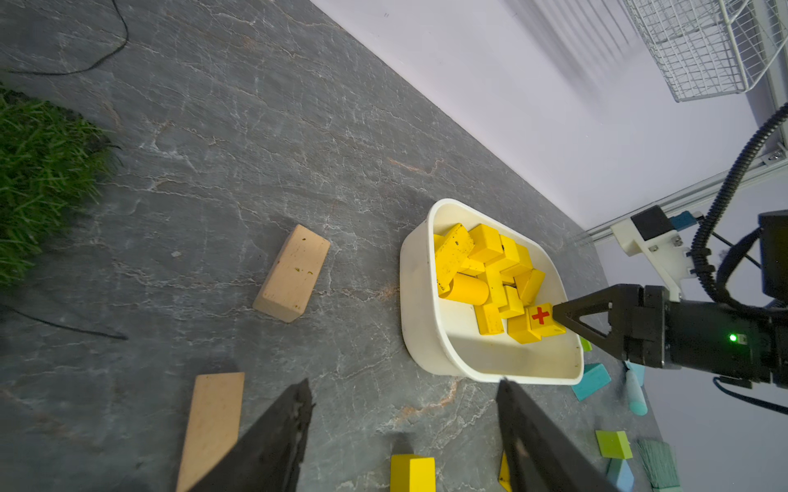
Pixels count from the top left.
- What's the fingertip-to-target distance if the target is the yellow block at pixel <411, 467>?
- Roughly 14.4 cm.
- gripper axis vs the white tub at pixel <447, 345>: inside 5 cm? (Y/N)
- N
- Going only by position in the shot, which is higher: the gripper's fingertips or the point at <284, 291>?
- The point at <284, 291> is higher in the shot.
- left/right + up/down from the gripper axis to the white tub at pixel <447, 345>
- To line the gripper up with the white tub at pixel <447, 345> in its own frame, it should move 3.7 cm to the right and 7.0 cm down.
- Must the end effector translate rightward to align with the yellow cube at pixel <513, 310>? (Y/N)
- Y
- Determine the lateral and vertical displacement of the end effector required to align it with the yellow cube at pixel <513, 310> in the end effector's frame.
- Shift 14.3 cm to the right and 13.7 cm down.
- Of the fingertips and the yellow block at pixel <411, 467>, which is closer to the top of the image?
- The fingertips are closer to the top edge than the yellow block at pixel <411, 467>.
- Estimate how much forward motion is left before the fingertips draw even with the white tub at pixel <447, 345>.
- Approximately 9.0 cm.
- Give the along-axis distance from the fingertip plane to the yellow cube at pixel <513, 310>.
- Looks like 20.8 cm.
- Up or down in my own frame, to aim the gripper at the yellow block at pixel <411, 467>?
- The gripper should go down.
